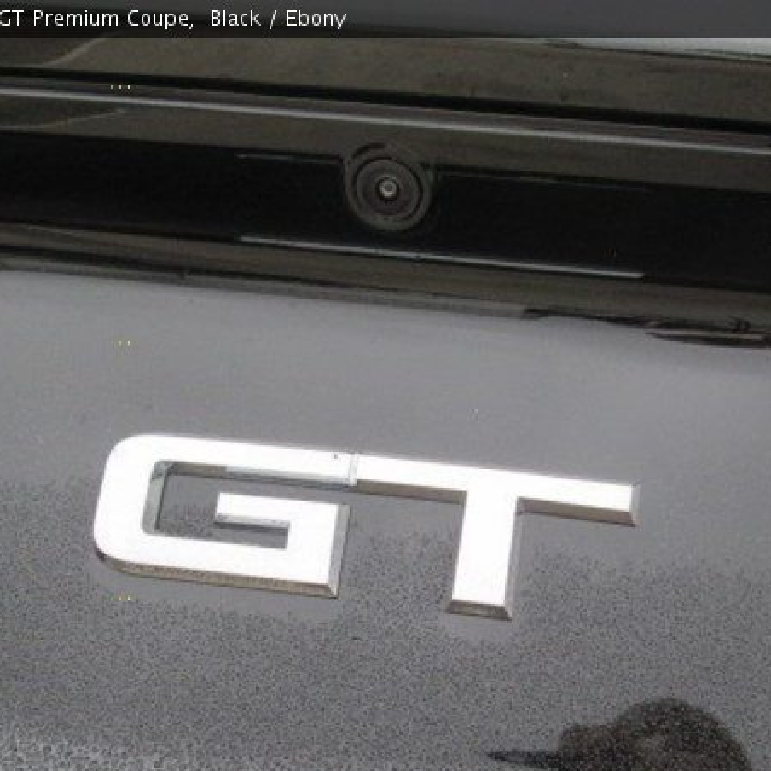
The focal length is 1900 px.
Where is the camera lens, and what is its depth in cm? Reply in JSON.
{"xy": [388, 190], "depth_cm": 50.4}
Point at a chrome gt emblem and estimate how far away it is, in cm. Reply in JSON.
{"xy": [328, 521], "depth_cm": 48.4}
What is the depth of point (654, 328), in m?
0.502
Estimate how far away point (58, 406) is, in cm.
50.9
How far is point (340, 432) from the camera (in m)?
0.494
